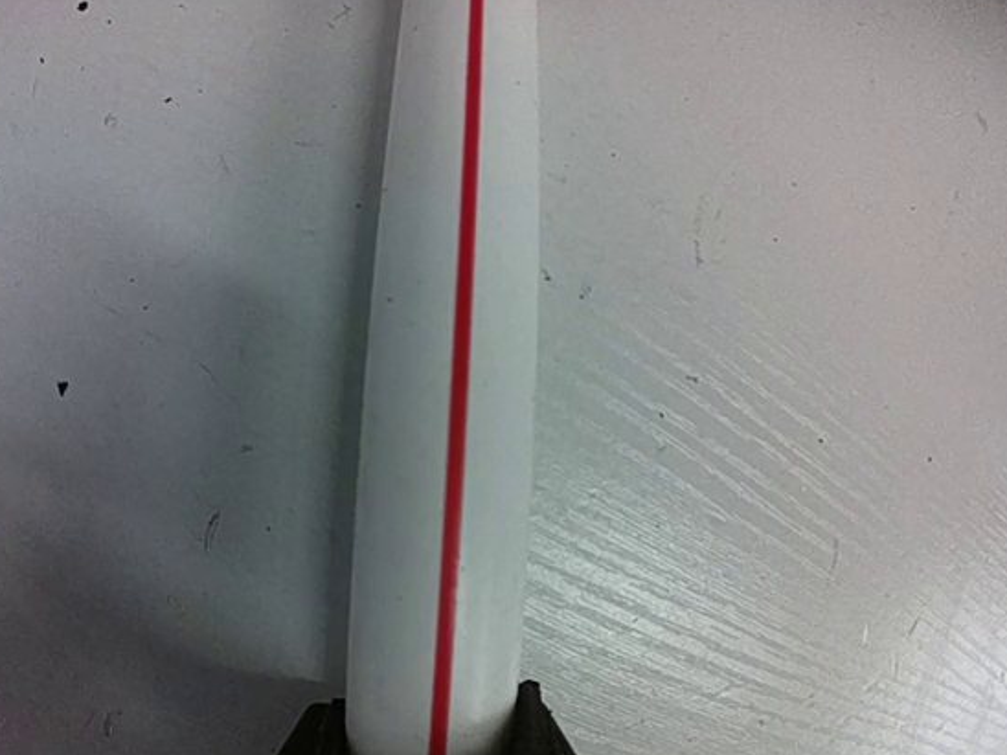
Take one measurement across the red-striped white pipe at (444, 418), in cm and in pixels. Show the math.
Real size ≈ 2.7 cm
Opposite edges: (365, 414), (532, 423)
Size in pixels = √((532 − 365)² + (423 − 414)²) = 167 px
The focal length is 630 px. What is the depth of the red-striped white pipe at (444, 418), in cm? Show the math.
Depth = focal length × real size / size in pixels = 630 × 2.7 / 167 = 10.2 cm
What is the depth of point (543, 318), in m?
0.107
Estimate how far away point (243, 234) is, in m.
0.105
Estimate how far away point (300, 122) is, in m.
0.109
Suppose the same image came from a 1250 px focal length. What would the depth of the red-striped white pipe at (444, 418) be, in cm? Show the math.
Depth = focal length × real size / size in pixels = 1250 × 2.7 / 167 = 20.2 cm
